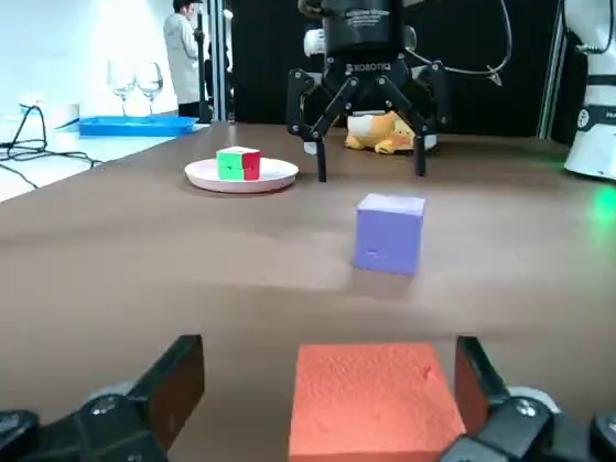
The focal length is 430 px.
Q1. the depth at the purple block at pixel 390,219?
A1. 39.5 cm

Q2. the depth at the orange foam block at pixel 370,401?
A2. 15.8 cm

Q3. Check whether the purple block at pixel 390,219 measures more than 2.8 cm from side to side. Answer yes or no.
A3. yes

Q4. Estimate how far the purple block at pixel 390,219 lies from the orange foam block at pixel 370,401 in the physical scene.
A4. 24.6 cm

